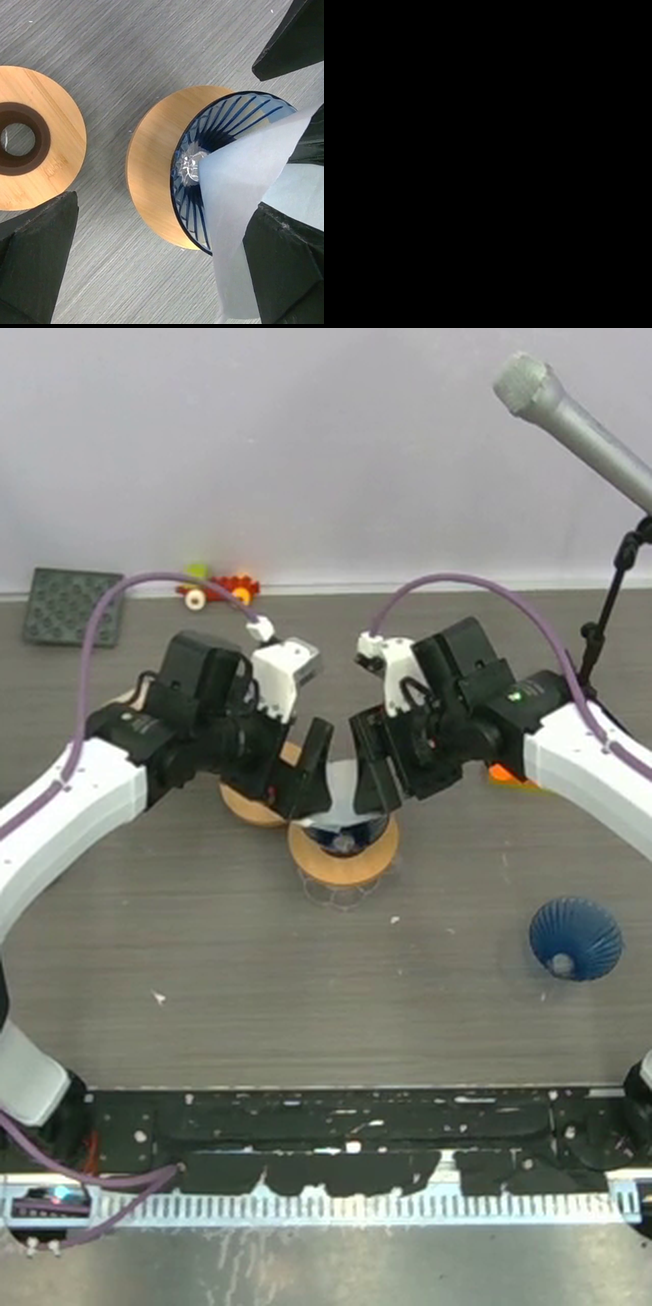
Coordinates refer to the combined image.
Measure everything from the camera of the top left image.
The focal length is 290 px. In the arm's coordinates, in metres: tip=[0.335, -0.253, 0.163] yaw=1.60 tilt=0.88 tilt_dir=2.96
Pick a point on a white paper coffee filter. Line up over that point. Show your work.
White paper coffee filter: at (250, 196)
Going straight down, the gripper lands at: (139, 188)
Offset right in the image ≈ 0.030 m
Offset up in the image ≈ 0.005 m (measured in the arm's xy plane; from this camera angle, the point appears below the landing spot)
Image right, in the arm's axes = (cos(yaw), sin(yaw)) = (cos(1.60), sin(1.60)) = (-0.029, 1.000)
Image up, in the arm's axes = (-sin(yaw), cos(yaw)) = (-1.000, -0.029)
Move = offset right · image right + offset up · image up = 0.030 · (-0.029, 1.000) + 0.005 · (-1.000, -0.029) = (-0.006, 0.030) m
New position = tip + move = (0.335, -0.253) + (-0.006, 0.030) = (0.329, -0.223) m
Length of the move = √((-0.006)² + 0.030²) = 0.031 m
Lined up to begin with (within 0.02 m)? 0.031 ≥ 0.02, so no
